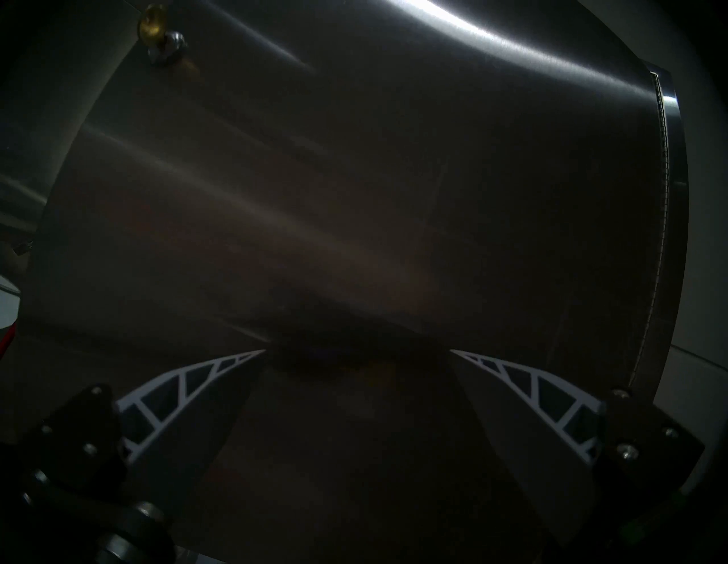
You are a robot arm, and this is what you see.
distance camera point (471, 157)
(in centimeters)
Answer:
Roughly 18.0 centimeters.
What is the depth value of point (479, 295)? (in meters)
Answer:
I'd estimate 0.174 meters.
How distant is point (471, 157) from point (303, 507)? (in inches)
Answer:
Roughly 10.2 inches in a straight line.
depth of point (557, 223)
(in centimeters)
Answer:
It's about 17.8 centimeters away.
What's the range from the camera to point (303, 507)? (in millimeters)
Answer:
Close to 161 millimeters.
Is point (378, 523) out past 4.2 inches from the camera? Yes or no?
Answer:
Yes
